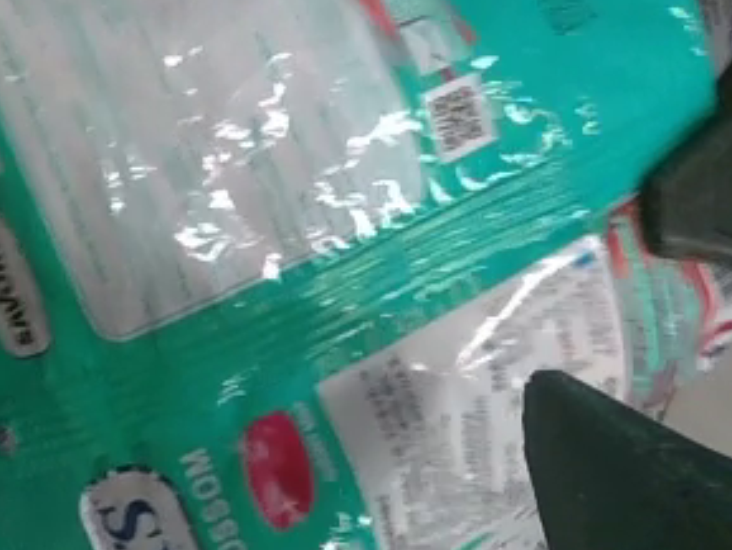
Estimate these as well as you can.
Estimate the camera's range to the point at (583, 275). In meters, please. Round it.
About 0.18 m.
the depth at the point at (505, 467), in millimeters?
About 177 mm.
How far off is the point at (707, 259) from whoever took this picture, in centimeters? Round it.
About 19 cm.
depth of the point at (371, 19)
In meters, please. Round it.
About 0.16 m.
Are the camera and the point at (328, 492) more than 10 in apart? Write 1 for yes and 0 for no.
0
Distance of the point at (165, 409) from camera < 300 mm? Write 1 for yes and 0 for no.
1
